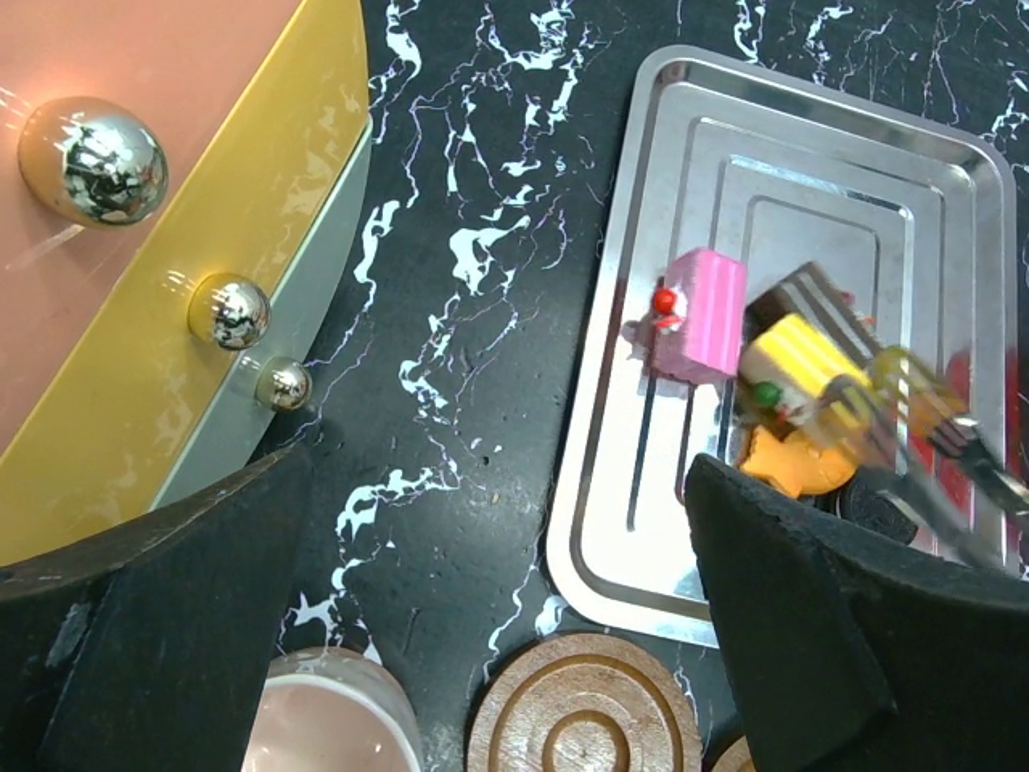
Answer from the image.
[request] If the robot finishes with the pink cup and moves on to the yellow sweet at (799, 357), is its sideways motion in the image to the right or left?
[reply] right
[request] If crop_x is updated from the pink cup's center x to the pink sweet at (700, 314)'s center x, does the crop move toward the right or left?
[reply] right
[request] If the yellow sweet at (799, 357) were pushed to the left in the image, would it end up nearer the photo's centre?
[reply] yes
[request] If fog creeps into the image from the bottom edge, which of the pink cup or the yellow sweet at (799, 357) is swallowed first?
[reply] the pink cup
